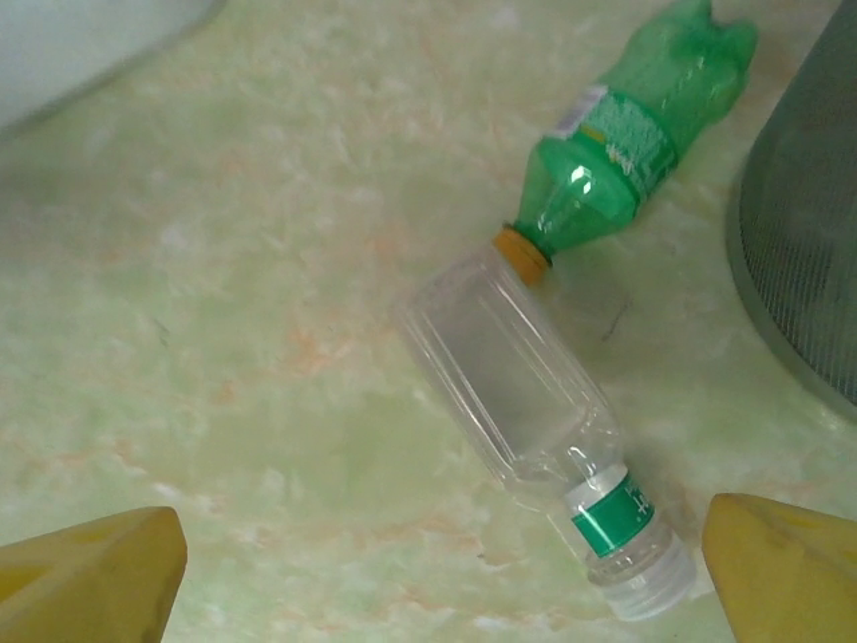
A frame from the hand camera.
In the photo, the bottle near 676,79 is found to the right of the gripper.
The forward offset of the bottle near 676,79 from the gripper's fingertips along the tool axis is 19 cm.
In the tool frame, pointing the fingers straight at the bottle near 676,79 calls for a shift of 11 cm right and 7 cm up.
